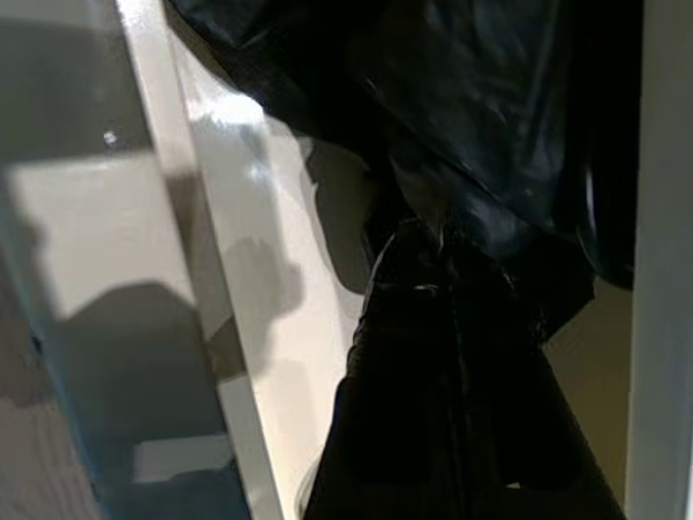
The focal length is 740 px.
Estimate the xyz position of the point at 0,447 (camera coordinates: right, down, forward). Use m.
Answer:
(-0.246, 0.134, 0.528)

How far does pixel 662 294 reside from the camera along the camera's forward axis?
0.133 metres

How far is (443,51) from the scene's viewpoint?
0.137 meters

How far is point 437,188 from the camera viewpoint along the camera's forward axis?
0.159m

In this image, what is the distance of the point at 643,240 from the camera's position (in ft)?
0.439

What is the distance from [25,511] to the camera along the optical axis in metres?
0.550

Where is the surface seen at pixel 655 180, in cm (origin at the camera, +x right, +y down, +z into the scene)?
(5.3, -1.4, 12.7)

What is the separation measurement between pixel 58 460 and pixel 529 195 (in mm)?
499

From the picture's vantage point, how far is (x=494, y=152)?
14.3cm

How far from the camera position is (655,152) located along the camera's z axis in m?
0.125

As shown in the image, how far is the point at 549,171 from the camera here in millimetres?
144

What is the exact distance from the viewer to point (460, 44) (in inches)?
5.34

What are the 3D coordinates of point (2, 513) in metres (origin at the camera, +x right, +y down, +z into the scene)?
(-0.253, 0.187, 0.544)
